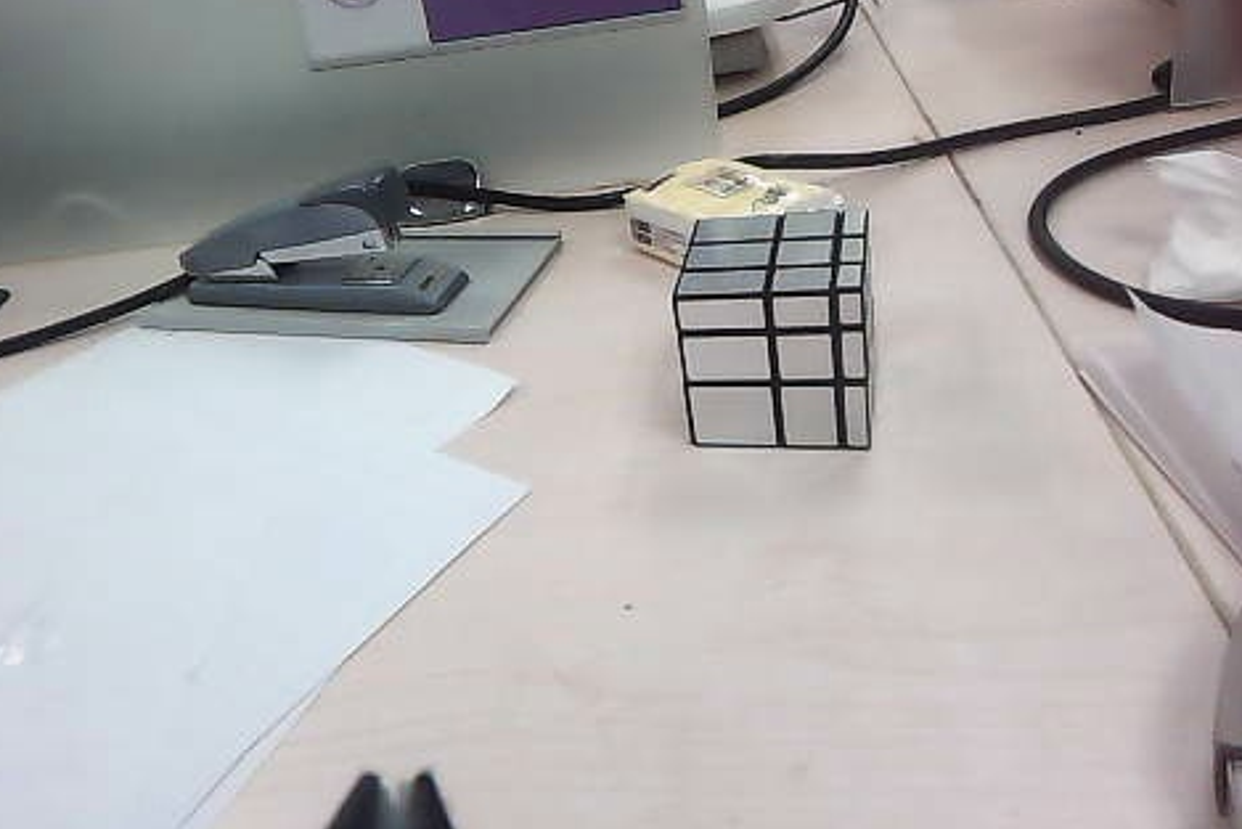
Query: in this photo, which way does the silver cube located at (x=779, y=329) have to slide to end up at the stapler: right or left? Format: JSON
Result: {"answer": "left"}
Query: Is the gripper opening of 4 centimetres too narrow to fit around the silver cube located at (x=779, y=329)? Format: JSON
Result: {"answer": true}
